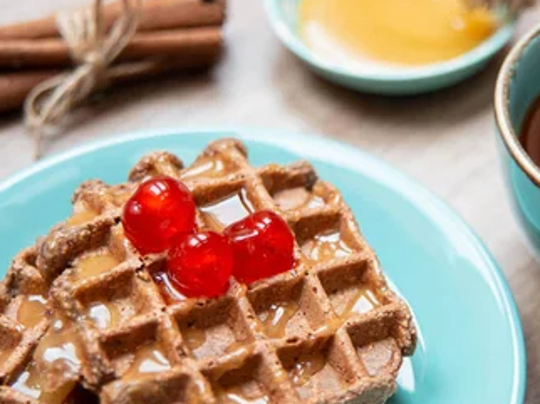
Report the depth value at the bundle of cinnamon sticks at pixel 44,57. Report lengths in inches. Approximately 18.2 in.
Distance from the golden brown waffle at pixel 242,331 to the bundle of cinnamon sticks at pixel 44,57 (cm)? Approximately 13.3 cm.
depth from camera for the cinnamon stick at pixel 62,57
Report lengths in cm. Approximately 46.4 cm.
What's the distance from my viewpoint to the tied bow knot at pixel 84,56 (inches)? Approximately 18.1 in.
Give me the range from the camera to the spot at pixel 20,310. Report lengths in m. Approximately 0.381 m.
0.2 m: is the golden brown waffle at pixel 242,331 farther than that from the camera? Yes.
